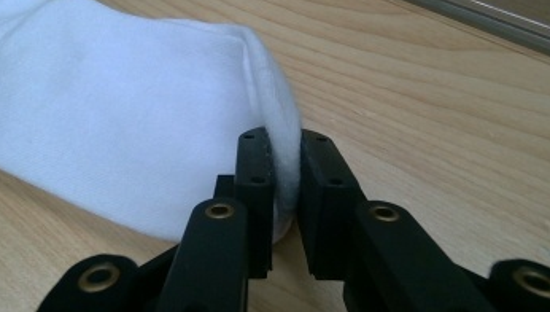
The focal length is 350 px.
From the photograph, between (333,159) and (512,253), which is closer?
(333,159)

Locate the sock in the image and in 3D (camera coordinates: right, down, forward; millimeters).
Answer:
(108, 105), at (-61, -18, 122)

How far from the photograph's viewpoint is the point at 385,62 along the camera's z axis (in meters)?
0.148

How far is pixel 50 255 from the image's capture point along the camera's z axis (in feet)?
0.359

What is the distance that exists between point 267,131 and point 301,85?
0.138 ft

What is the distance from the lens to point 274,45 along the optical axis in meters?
0.152

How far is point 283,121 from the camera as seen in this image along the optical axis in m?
0.108

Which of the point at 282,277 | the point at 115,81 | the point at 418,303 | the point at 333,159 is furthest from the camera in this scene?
the point at 115,81

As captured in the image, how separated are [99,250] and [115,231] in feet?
0.046

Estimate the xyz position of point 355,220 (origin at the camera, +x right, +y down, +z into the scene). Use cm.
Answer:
(1.6, 1.3, 7.3)

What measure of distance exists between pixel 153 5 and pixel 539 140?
17.4 centimetres

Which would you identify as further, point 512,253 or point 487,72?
point 487,72

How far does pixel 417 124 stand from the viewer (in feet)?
0.439

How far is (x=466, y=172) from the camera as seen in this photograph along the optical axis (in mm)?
125

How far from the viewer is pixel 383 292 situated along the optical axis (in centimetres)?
5.9

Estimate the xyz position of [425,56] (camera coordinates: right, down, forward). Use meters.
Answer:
(0.064, -0.042, 0.150)

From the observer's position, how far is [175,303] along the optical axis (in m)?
0.049

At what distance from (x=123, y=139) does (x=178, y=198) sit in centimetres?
3.1
